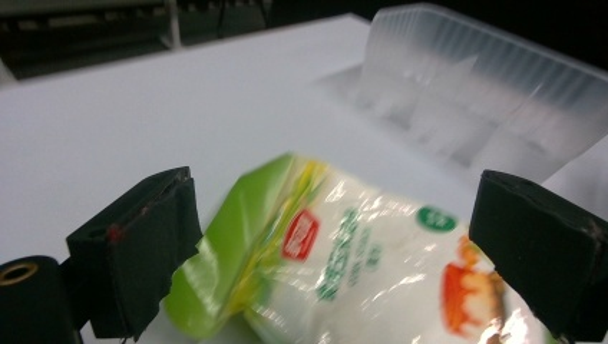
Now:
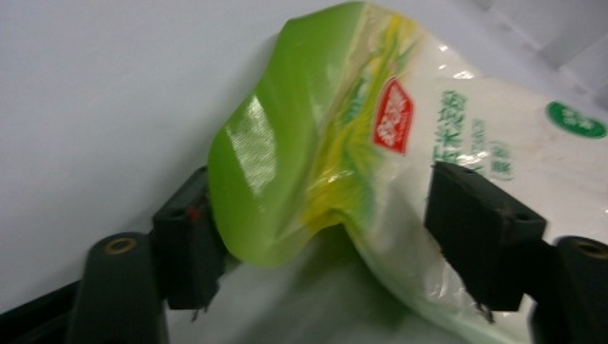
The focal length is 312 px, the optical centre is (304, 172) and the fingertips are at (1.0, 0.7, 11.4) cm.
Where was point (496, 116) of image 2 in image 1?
[380, 224]
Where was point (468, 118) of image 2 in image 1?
[359, 228]
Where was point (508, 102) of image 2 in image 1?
[390, 212]
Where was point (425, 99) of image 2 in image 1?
[329, 218]
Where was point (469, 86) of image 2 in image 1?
[365, 203]
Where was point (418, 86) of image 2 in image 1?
[324, 210]
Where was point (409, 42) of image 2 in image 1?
[320, 179]
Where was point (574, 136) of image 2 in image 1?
[430, 232]
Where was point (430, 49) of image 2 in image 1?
[336, 181]
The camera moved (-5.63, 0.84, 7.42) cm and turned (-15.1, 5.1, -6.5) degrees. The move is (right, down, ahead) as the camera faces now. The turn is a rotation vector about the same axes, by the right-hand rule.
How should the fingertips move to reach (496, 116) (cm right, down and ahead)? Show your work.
Same point in image 1: (380, 224)
Lens distortion: small
With the camera's turn undone = (380, 224) rotated by (15.1, -5.1, 6.5) degrees = (349, 148)
Shift in x = 349 - 496 = -147 px
Pixels from centre = 349 - 304 = 45 px
Depth = (focal length * move right - pixels from centre * move ahead) / shift = (312 * (-5.63) - 45 * 7.42) / (-147) = (-1756.56 - 333.9) / (-147) = -2090.46 / (-147) = 14.2 cm
Right of the camera = (x - centre x) * depth / focal length = (496 - 304) * 14.2 / 312 = 8.7 cm
Down from the camera = (y - centre y) * depth / focal length = (116 - 172) * 14.2 / 312 = -2.5 cm
From the fingertips = (right, down, depth) - fingertips = (8.7, -2.5, 14.2) - (1.0, 0.7, 11.4) = (7.7, -3.2, 2.8) cm
Between the fingers? no
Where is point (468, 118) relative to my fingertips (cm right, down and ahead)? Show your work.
Same point in image 1: (359, 228)
Lens distortion: small
With the camera's turn undone = (359, 228) rotated by (15.1, -5.1, 6.5) degrees = (328, 149)
Shift in x = 328 - 468 = -140 px
Pixels from centre = 328 - 304 = 24 px
Depth = (focal length * move right - pixels from centre * move ahead) / shift = (312 * (-5.63) - 24 * 7.42) / (-140) = (-1756.56 - 178.08) / (-140) = -1934.64 / (-140) = 13.8 cm
Right of the camera = (x - centre x) * depth / focal length = (468 - 304) * 13.8 / 312 = 7.3 cm
Down from the camera = (y - centre y) * depth / focal length = (118 - 172) * 13.8 / 312 = -2.4 cm
From the fingertips = (right, down, depth) - fingertips = (7.3, -2.4, 13.8) - (1.0, 0.7, 11.4) = (6.3, -3.1, 2.4) cm
Between the fingers? no
